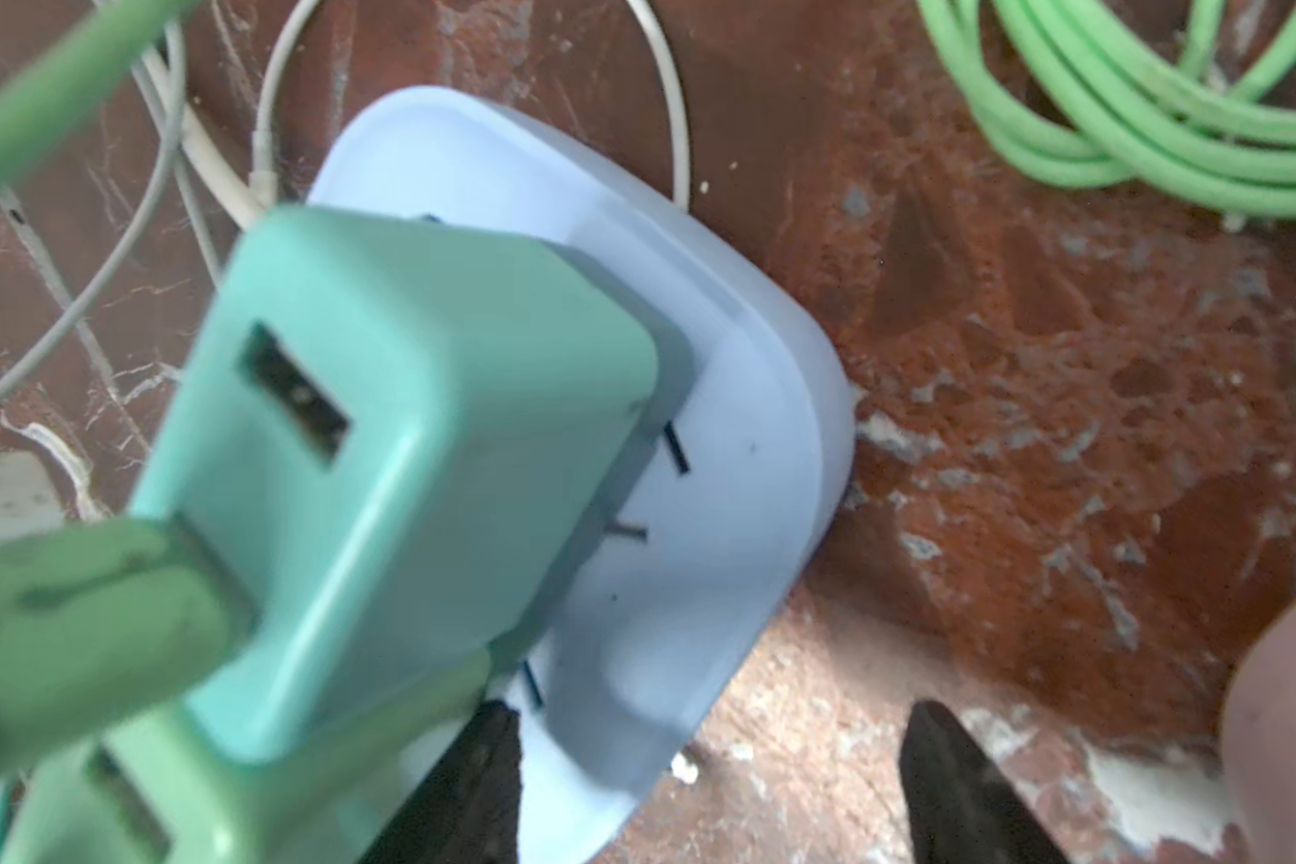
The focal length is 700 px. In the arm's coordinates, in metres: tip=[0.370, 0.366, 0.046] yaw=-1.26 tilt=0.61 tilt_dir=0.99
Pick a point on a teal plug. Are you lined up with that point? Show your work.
Teal plug: at (421, 403)
Spot straight below the gripper: (694, 732)
Gap right in the picture ≈ 0.000 m
Gap up in the picture ≈ 0.046 m
Picture right, in the arm's axes = (cos(yaw), sin(yaw)) = (cos(-1.26), sin(-1.26)) = (0.306, -0.952)
Picture up, in the arm's axes = (-sin(yaw), cos(yaw)) = (0.952, 0.306)
Move = gap right · picture right + gap up · picture up = 0.000 · (0.306, -0.952) + 0.046 · (0.952, 0.306) = (0.044, 0.014) m
Goal = tip + move = (0.370, 0.366) + (0.044, 0.014) = (0.414, 0.380) m
Length of the move = √(0.044² + 0.014²) = 0.046 m
Lined up (within 0.02 m)? 0.046 ≥ 0.02, so no
